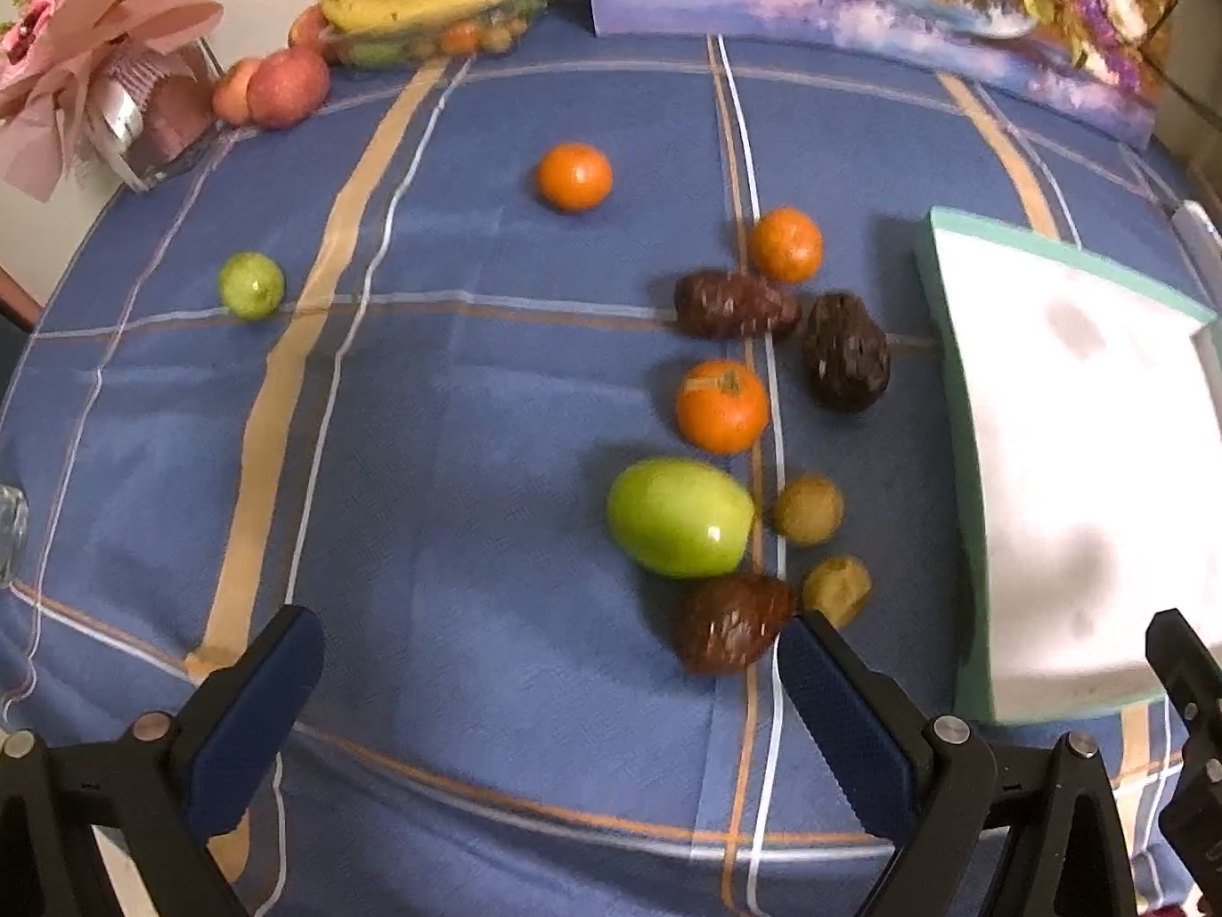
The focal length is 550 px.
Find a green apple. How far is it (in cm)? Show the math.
Location: (678, 515)
Opposite edges: (609, 496), (747, 537)
Size in pixels = √((747 - 609)² + (537 - 496)²) = 144 px
True size ≈ 4.8 cm
Depth = focal length × true size / size in pixels = 550 × 4.8 / 144 = 18.3 cm
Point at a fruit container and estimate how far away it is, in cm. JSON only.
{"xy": [494, 28], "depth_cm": 34.1}
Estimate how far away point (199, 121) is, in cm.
38.3
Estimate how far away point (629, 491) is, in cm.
17.7
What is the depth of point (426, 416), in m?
0.233
